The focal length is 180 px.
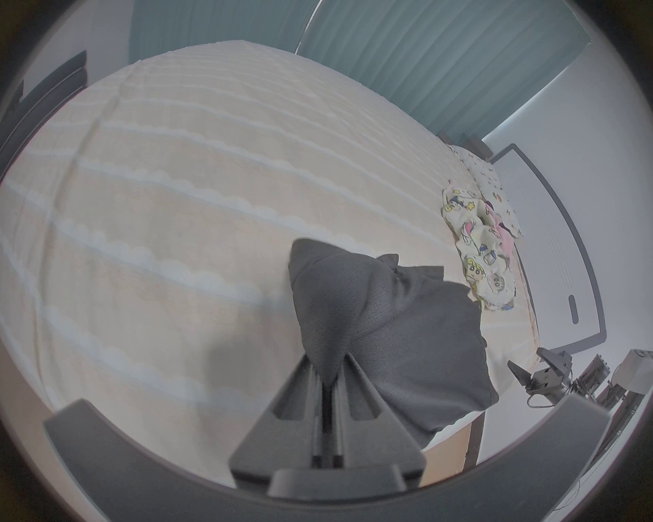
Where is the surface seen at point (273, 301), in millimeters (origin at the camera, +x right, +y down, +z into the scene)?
(-40, 32, 132)

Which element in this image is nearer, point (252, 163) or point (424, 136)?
point (252, 163)

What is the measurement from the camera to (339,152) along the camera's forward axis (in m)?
0.257

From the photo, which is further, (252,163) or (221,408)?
(252,163)

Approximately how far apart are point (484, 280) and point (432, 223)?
0.157 metres

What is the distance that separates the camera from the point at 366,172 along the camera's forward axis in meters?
0.266

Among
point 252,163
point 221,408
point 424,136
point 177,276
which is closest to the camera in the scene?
point 221,408

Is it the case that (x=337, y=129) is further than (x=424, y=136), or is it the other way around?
(x=424, y=136)

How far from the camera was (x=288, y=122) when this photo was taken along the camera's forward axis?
0.236 m

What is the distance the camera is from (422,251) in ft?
0.820

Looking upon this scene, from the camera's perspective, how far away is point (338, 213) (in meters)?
0.200

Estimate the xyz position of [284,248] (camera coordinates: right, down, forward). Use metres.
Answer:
(-0.036, -0.011, 0.154)

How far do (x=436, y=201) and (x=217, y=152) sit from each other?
1.439 ft

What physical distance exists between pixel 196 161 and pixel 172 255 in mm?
108

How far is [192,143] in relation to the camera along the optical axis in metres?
0.150

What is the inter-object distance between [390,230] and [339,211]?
0.266 feet

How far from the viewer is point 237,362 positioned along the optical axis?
0.104 meters

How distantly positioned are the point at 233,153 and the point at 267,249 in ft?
0.418

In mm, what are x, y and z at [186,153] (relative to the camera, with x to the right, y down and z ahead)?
(-150, -116, 143)

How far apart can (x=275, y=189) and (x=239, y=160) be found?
57 millimetres

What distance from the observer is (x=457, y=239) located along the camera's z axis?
335 millimetres

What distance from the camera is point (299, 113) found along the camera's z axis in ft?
0.863

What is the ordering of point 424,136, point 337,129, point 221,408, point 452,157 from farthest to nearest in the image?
point 452,157 > point 424,136 > point 337,129 > point 221,408
